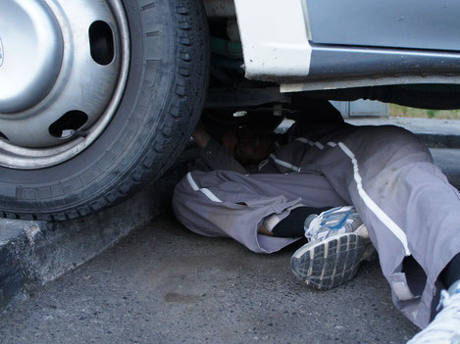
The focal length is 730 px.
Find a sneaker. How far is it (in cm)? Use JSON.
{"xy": [332, 248], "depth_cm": 148.9}
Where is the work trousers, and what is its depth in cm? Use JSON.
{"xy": [358, 182], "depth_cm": 165.9}
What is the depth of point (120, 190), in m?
1.506
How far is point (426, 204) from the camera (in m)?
1.379
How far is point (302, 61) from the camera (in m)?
1.420
